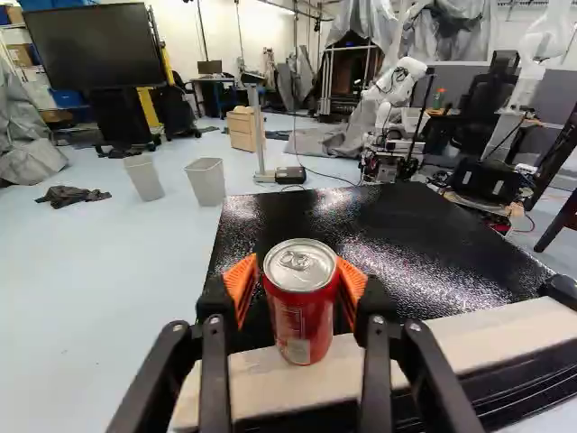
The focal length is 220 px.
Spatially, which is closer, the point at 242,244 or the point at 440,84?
the point at 242,244

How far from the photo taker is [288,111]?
23.426ft

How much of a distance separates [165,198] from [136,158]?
0.44 m

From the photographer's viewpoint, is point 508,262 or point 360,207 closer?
point 508,262

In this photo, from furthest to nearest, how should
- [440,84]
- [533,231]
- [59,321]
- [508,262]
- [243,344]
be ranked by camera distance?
[440,84]
[533,231]
[59,321]
[508,262]
[243,344]

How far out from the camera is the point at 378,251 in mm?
321

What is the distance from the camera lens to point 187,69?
5.66 meters

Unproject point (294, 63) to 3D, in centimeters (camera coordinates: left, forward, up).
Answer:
(11.8, 707.5, 537.3)

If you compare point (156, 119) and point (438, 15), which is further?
point (156, 119)

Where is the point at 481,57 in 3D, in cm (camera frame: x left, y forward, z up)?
(-266.5, 302.4, 245.0)

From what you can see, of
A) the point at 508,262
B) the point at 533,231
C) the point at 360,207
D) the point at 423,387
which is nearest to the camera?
the point at 423,387

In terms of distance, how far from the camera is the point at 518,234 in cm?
168.4

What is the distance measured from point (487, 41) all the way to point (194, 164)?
422.2cm

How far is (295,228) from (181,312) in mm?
1072

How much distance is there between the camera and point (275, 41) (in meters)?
7.00

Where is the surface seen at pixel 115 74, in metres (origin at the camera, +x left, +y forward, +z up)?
(2.343, 2.692, 1.953)

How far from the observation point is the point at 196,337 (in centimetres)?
11.8

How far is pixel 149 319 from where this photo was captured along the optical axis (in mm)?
1091

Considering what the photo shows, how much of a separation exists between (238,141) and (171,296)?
2.91 metres

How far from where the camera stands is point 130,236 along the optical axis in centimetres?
167.1

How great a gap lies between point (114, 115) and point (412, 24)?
4.29m

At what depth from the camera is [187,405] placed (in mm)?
173

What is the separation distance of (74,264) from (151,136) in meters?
2.97
